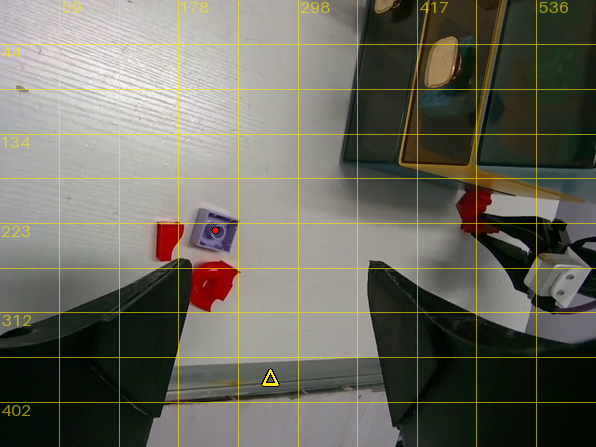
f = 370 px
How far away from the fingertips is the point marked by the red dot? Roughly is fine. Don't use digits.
one hundred ninety-one millimetres
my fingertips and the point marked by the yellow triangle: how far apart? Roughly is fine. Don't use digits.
two hundred ninety-nine millimetres
